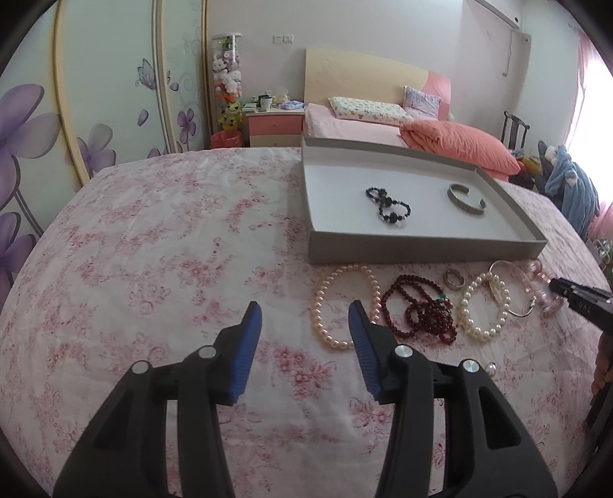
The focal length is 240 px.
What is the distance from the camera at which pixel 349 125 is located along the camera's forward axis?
4.709 ft

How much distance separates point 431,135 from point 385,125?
0.622m

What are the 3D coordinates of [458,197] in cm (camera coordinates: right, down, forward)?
(21.1, -7.2, 27.1)

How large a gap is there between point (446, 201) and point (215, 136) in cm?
191.7

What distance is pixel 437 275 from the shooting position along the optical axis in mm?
188

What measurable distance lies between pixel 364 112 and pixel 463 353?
1.803 meters

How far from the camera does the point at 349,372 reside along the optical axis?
13.0 centimetres

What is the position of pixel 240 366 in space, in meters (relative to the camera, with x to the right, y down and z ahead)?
(-0.023, 0.042, 0.075)

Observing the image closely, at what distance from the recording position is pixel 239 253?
0.194 metres

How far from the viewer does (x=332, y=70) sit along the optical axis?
160.1cm

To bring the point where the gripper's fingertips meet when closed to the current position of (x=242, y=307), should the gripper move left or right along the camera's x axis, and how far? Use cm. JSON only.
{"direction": "left", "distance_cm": 4.4}

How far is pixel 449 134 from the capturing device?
3.216 feet

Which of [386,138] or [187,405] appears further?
[386,138]

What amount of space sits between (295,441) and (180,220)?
0.222 m

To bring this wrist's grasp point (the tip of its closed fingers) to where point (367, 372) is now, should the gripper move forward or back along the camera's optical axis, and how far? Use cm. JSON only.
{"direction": "back", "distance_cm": 5.1}

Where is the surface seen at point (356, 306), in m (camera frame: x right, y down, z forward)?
(0.024, 0.027, 0.108)

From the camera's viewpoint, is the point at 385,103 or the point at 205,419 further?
the point at 385,103

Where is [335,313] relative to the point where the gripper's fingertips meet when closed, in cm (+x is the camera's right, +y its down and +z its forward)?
(2.1, 1.0, 2.9)

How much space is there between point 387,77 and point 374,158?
6.729 ft

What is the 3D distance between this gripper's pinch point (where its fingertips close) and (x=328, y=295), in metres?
0.043

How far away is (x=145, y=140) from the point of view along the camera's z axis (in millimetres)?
954

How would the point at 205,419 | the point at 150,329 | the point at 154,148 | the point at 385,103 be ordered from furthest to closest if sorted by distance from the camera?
1. the point at 385,103
2. the point at 154,148
3. the point at 150,329
4. the point at 205,419

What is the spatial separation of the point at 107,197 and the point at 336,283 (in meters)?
0.350

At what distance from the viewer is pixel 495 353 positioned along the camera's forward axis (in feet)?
0.429

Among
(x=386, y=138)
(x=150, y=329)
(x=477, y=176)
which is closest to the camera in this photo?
(x=150, y=329)

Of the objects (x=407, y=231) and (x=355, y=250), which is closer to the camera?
(x=355, y=250)

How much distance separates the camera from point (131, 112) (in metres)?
0.762
